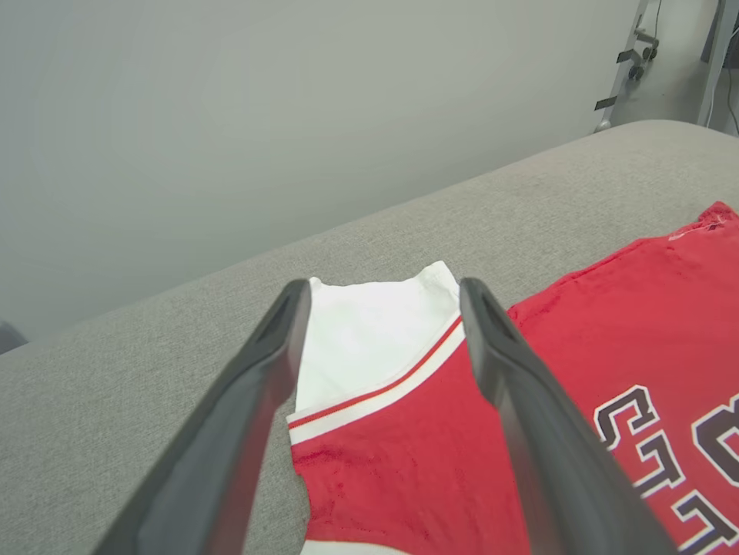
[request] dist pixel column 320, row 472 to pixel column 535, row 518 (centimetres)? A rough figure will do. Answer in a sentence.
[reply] The segment joining pixel column 320, row 472 and pixel column 535, row 518 has a length of 18 cm.
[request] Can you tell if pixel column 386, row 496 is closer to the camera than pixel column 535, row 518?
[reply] no
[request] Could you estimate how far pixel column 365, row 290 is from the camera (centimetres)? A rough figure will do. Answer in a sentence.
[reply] Pixel column 365, row 290 has a depth from the camera of 32 cm.
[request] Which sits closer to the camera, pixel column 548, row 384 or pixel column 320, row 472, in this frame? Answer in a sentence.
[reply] Of pixel column 548, row 384 and pixel column 320, row 472, the shallower in depth is pixel column 548, row 384.
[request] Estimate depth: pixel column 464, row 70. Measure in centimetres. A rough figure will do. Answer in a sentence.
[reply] Pixel column 464, row 70 sits 59 cm from the camera.
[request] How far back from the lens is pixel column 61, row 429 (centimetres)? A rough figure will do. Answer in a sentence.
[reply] Measured from the camera, pixel column 61, row 429 is 25 cm away.
